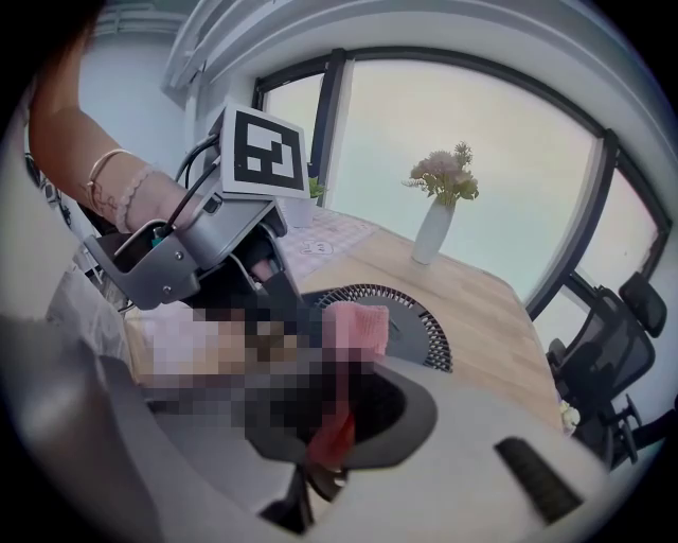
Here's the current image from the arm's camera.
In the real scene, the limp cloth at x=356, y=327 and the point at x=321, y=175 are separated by 119.4 centimetres, point to point.
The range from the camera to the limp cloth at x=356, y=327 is 11.2 centimetres.
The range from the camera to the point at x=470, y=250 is 79.5 centimetres.
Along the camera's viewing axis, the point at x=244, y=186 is 7.8 centimetres out.
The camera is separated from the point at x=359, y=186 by 102.8 centimetres.
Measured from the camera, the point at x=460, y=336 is 24.0 centimetres away.
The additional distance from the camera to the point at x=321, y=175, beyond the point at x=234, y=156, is 97.2 centimetres.
